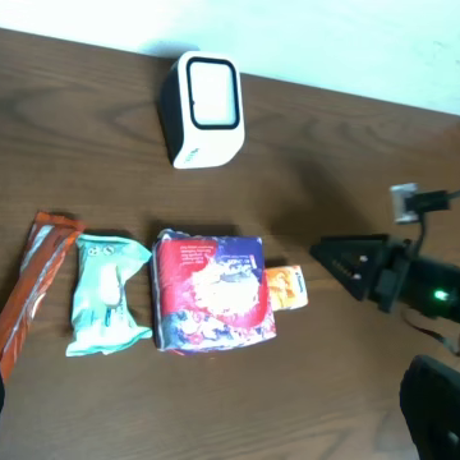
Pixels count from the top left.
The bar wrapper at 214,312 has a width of 12.5 cm.
